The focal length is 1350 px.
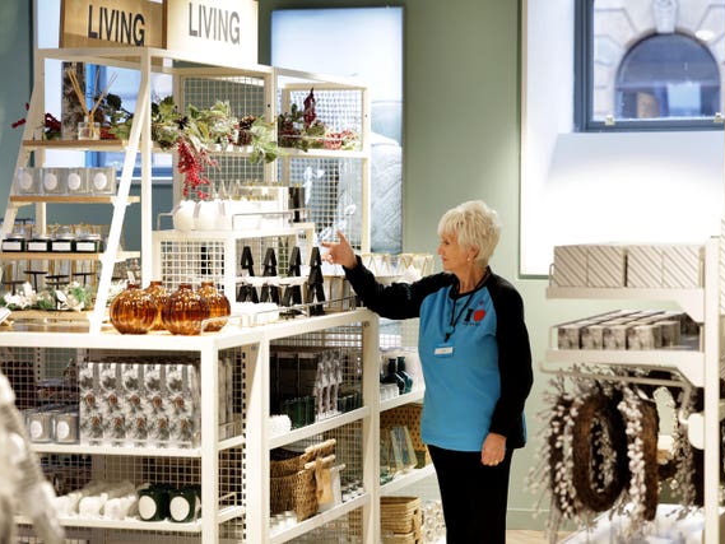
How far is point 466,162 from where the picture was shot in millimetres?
7402

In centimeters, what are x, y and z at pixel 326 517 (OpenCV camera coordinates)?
(-14, 99, 547)

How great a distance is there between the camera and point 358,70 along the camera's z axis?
7543 mm

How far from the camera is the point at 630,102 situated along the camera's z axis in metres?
7.54

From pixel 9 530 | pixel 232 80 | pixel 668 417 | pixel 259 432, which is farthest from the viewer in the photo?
pixel 668 417

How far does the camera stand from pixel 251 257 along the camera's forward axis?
5508 mm

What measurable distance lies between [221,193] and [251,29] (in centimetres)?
84

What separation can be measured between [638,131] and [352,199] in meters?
1.62

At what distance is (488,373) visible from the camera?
5171 millimetres

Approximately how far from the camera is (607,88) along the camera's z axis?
24.8 feet

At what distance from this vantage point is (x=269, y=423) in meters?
5.01

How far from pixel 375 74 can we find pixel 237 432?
3.17 metres

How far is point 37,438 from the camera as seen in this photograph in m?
4.76

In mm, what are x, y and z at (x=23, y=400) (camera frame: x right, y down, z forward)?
(-1287, 489, 5142)

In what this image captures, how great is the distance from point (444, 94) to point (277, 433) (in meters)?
2.93

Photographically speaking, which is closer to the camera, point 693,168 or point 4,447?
point 4,447

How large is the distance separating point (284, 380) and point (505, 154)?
234cm

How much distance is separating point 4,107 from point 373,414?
3.60 meters

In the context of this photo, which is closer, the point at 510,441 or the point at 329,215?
the point at 510,441

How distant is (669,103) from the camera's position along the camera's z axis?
7478 mm

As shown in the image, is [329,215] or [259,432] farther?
[329,215]

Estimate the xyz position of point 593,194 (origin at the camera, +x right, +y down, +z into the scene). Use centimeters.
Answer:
(124, -42, 730)

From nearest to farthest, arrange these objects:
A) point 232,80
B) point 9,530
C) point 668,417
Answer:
point 9,530
point 232,80
point 668,417
